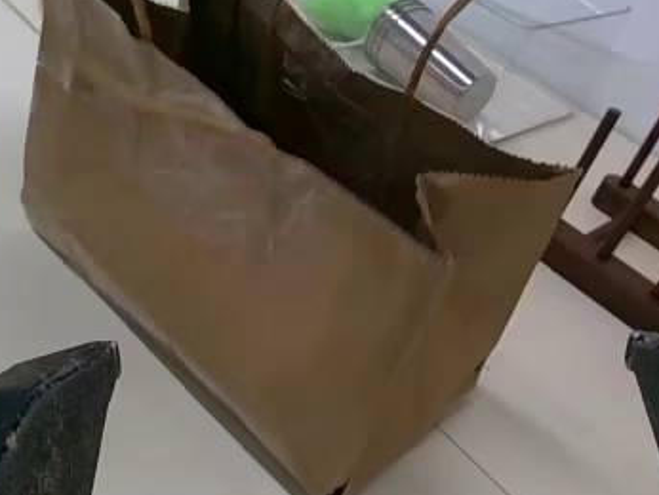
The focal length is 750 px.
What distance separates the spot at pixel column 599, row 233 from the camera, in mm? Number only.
490
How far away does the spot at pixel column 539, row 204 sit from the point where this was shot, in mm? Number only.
248
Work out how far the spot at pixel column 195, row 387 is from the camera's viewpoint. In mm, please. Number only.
307
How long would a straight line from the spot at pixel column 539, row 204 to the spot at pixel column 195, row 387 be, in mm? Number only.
155
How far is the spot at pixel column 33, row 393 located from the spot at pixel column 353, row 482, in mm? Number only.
212
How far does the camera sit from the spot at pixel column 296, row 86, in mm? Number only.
295
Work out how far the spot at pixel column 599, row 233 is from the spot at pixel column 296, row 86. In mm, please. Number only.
274
